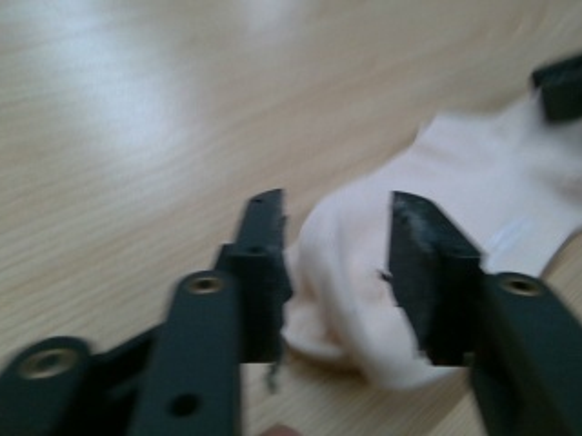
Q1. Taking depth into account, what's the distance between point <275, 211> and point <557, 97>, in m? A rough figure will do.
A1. Around 0.18 meters.

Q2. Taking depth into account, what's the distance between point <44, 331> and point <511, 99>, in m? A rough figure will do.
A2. Around 0.30 meters.

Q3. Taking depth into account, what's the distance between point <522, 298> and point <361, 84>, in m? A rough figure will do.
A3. Around 0.22 meters.

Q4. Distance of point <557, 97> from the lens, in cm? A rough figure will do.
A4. Around 20 centimeters.

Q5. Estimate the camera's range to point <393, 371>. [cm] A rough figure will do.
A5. Around 13 centimeters.

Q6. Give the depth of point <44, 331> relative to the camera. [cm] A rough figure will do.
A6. Around 14 centimeters.

